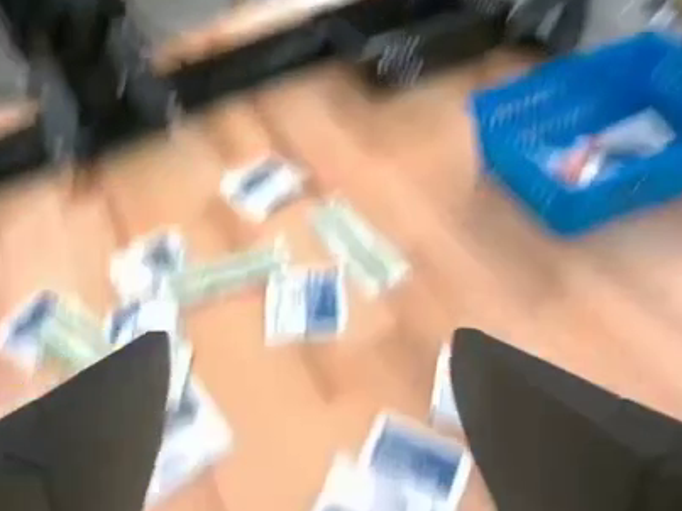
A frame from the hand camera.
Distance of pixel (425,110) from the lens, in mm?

478 millimetres.

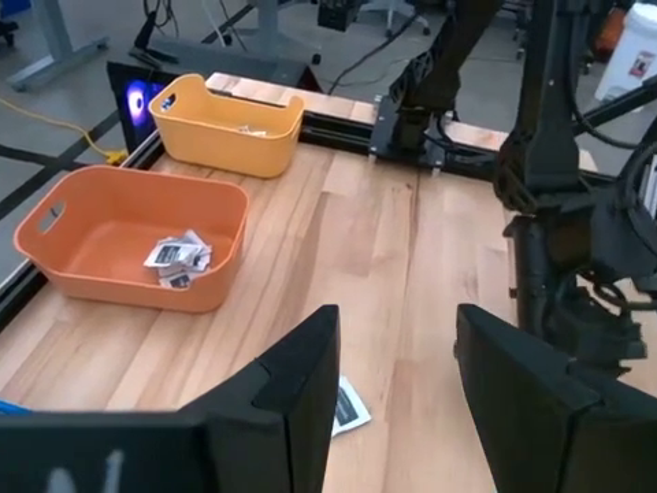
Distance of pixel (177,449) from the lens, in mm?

34 millimetres.

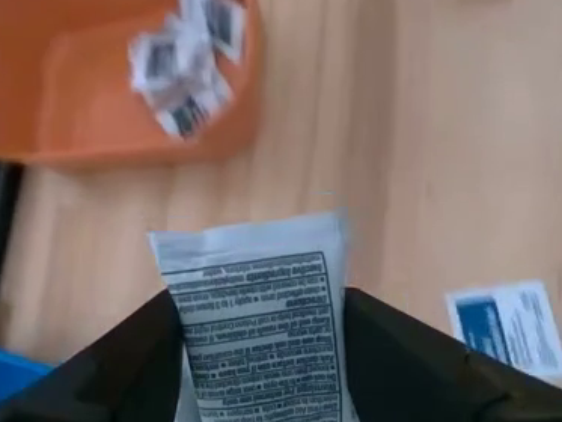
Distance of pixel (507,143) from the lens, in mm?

300 millimetres.

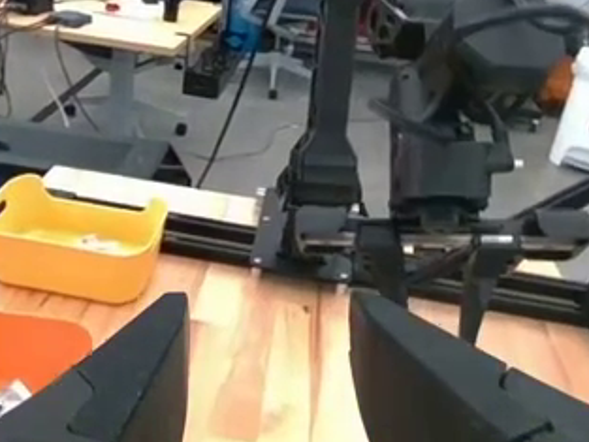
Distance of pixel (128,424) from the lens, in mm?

61 millimetres.

